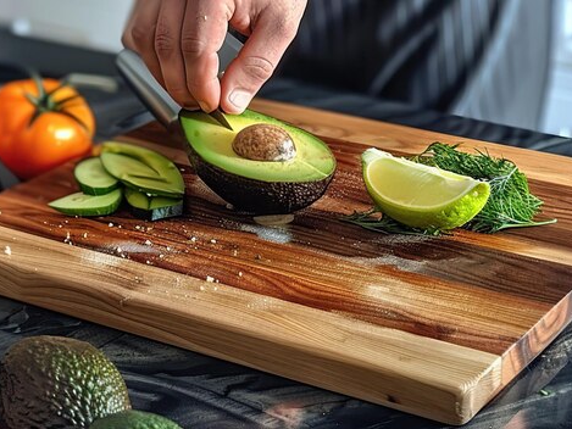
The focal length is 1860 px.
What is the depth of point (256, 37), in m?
1.202
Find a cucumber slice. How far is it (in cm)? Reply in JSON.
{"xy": [142, 179], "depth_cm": 121.2}
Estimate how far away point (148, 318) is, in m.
1.068
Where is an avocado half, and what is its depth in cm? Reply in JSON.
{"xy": [256, 173], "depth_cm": 115.1}
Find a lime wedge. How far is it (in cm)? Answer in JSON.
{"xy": [421, 191], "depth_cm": 113.7}
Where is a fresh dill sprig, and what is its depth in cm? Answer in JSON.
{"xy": [481, 168], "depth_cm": 116.0}
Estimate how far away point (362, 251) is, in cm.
112.4
